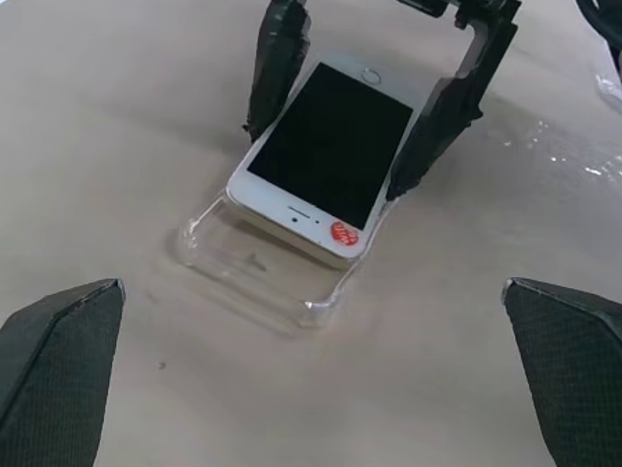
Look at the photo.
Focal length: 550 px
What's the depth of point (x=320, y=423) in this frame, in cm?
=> 15.3 centimetres
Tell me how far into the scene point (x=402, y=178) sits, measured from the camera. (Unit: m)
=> 0.217 metres
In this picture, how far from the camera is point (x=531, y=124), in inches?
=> 12.3 inches
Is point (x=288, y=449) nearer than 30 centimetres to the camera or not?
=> yep
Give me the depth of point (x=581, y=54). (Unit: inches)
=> 15.8 inches
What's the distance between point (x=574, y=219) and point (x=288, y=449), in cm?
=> 17.9 centimetres
